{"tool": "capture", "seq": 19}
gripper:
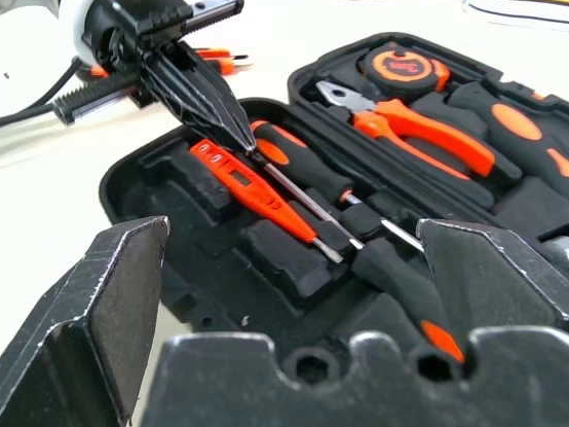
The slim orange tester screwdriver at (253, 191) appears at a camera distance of 0.236 m.
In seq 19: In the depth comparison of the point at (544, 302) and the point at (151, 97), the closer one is the point at (544, 302).
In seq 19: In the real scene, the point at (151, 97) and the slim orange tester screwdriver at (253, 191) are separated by 0.080 m, point to point.
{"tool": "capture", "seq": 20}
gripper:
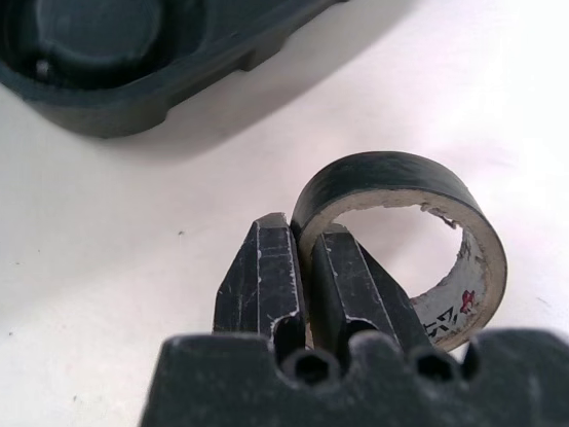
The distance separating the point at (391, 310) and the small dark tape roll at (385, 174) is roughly 0.028 m.
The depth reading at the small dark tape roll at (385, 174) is 0.081 m.
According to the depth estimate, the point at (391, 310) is 0.066 m from the camera.
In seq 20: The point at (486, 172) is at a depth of 0.157 m.
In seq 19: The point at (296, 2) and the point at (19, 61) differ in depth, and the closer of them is the point at (19, 61).
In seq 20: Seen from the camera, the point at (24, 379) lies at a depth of 0.120 m.
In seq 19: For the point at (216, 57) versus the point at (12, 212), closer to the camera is the point at (12, 212).
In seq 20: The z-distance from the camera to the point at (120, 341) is 0.127 m.
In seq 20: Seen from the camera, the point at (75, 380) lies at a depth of 0.123 m.
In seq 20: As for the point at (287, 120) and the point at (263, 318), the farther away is the point at (287, 120).
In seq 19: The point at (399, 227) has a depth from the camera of 0.230 m.
